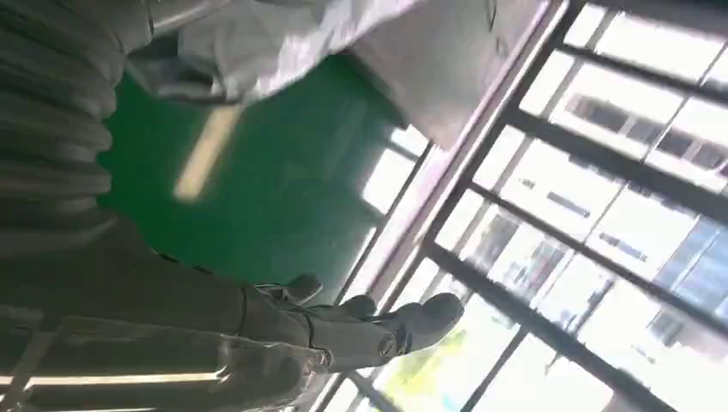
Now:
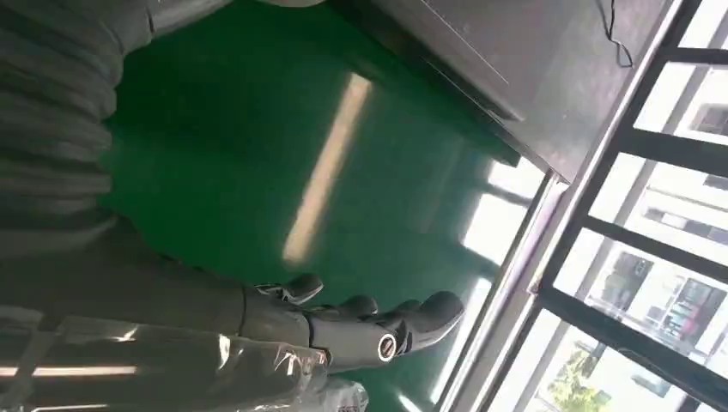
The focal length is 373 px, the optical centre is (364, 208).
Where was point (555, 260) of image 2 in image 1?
[439, 218]
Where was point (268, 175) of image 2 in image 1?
[162, 121]
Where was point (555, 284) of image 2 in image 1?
[437, 239]
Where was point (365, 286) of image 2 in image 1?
[256, 229]
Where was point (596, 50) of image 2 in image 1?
[478, 39]
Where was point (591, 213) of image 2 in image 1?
[474, 179]
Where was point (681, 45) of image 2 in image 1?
[565, 40]
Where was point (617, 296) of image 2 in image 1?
[488, 249]
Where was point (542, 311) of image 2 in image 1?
[424, 260]
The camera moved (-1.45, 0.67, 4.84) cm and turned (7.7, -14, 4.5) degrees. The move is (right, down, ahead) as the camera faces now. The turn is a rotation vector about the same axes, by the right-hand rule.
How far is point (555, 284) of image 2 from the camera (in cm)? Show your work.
In image 1: (437, 239)
Lens distortion: small
With the camera's turn undone = (437, 239) rotated by (-7.7, 14, -4.5) degrees = (546, 285)
Disparity in x = 546 - 555 = -9 px, too small to triangulate
Depth by eye ≈ 193.7 cm
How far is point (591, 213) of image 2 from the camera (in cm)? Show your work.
In image 1: (474, 179)
Lens distortion: small
With the camera's turn undone = (474, 179) rotated by (-7.7, 14, -4.5) degrees = (582, 216)
Disparity in x = 582 - 591 = -9 px, too small to triangulate
Depth by eye ≈ 191.4 cm
